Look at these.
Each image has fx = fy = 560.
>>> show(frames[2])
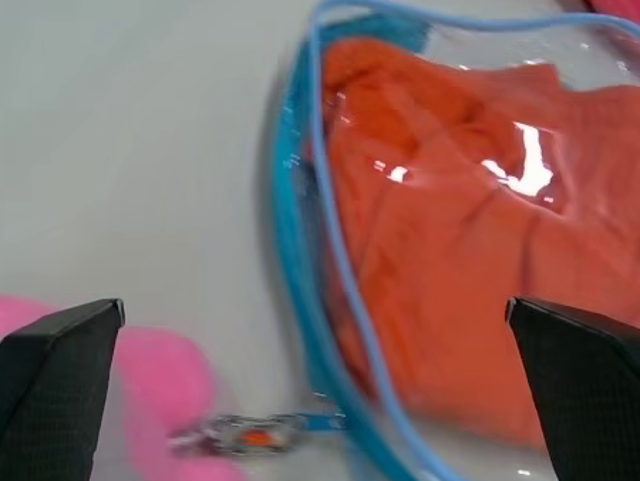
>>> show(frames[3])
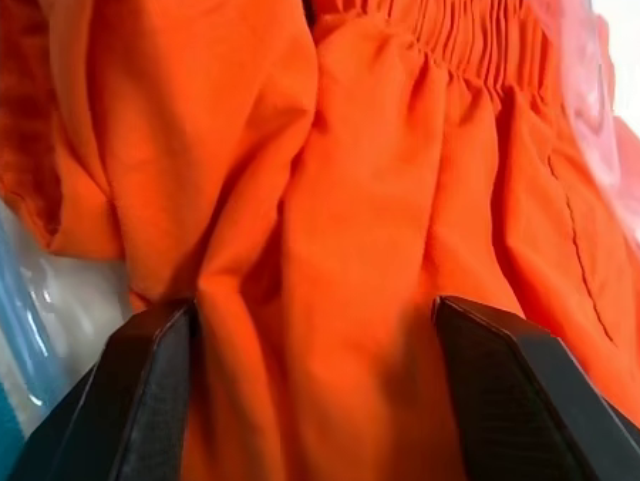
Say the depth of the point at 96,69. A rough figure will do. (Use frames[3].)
9 centimetres

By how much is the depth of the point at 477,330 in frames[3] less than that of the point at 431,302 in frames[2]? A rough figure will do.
11 centimetres

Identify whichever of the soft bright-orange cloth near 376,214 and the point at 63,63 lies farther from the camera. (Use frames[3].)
the soft bright-orange cloth near 376,214

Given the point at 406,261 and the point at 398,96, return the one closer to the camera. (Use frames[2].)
the point at 406,261

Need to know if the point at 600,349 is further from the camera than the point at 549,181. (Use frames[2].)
no

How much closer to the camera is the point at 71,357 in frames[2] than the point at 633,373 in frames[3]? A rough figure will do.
6 centimetres

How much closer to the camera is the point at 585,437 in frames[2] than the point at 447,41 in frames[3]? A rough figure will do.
6 centimetres

